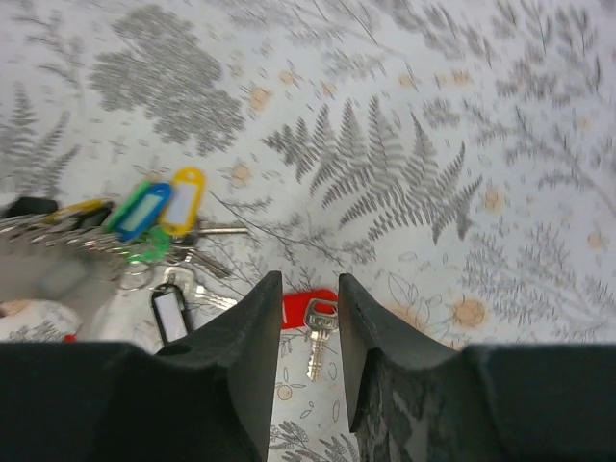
**Question:** where is the yellow tag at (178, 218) relative to the camera? answer as x, y, z in metres, using x right, y down, z forward.
**Answer:** -0.089, -0.011, 0.252

**Question:** camera frame (x right, y down, z forward): where is the red-tagged key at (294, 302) relative to the fingertip point, in metres?
**Answer:** -0.011, 0.025, 0.097

